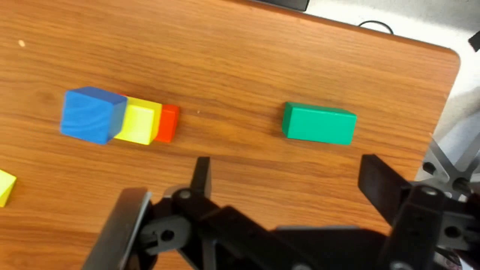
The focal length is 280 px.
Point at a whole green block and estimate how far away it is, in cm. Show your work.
Location: (317, 124)
Opposite edges: (316, 142), (321, 106)
Span in pixels = √((321 − 316)² + (142 − 106)²) = 36 px
Real span ≈ 3.4 cm
Distance from the camera = focal length × real span / span in pixels = 280 × 3.4 / 36 = 26.4 cm
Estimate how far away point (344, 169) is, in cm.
30.3
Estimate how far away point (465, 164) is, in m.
1.242
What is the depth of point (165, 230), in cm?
11.3
